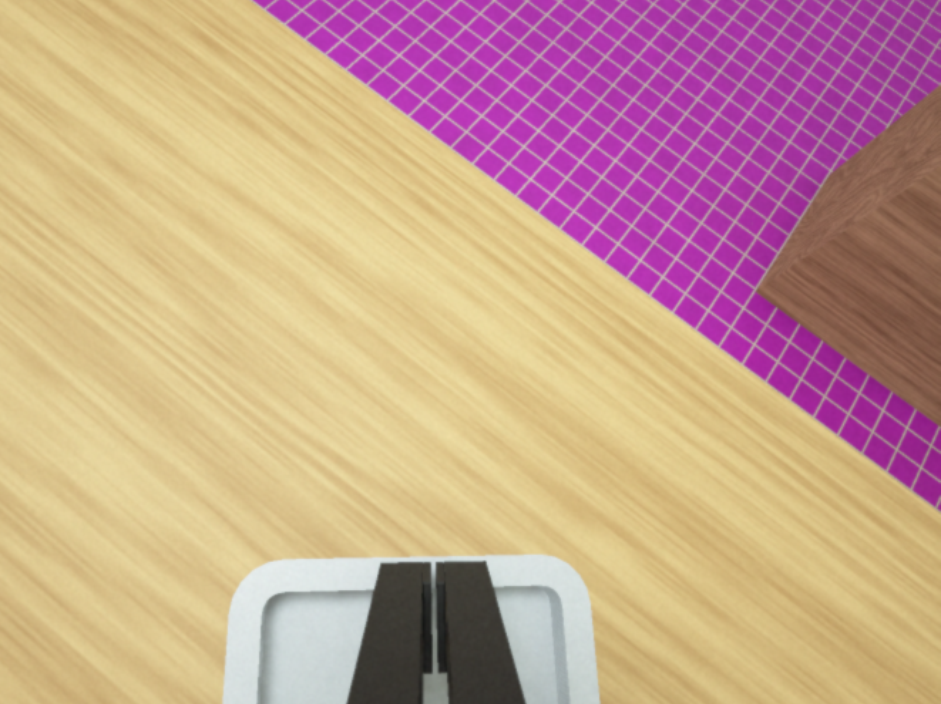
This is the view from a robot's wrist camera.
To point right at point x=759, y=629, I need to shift 96 mm right and 19 mm down.
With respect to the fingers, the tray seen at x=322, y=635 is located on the left.
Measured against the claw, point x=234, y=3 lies left.
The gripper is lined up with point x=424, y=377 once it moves 3 mm left and 55 mm up.
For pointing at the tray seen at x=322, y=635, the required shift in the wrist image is down.
